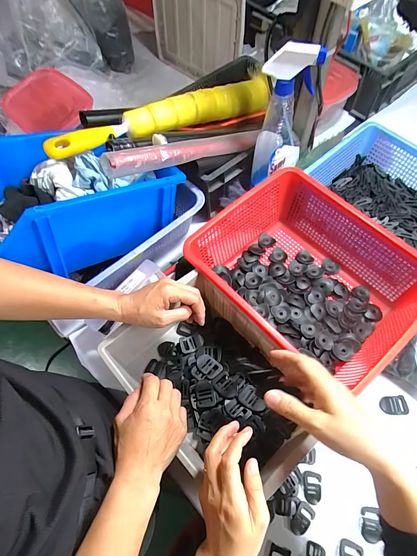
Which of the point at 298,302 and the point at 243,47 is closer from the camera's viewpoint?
the point at 298,302

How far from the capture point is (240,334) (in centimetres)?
50.7

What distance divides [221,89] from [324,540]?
0.832 m

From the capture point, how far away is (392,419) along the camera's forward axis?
435 millimetres

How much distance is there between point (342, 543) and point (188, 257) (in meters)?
0.464

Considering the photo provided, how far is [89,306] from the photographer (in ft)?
1.262

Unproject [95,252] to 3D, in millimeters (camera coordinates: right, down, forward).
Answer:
(-194, -38, 528)

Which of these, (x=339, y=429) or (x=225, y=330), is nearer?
(x=339, y=429)

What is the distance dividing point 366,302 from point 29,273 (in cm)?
54.4

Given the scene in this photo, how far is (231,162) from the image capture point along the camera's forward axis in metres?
0.588

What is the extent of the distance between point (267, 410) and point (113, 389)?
26.1 centimetres

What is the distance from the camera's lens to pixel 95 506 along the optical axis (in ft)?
0.894

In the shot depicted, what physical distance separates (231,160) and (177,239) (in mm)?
186

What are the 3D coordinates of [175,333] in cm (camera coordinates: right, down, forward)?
(-5.8, 10.5, 52.6)

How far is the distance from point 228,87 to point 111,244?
0.438m

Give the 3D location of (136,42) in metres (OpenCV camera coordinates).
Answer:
(-0.224, -0.726, 1.044)

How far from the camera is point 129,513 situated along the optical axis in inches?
10.40

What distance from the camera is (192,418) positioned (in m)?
0.449

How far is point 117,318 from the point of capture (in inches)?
15.82

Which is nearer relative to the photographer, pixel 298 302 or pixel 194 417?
pixel 194 417

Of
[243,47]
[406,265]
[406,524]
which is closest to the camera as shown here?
[406,524]

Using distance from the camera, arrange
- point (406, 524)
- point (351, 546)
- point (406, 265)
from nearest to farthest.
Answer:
1. point (406, 524)
2. point (351, 546)
3. point (406, 265)

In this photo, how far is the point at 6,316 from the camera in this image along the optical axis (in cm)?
37.1
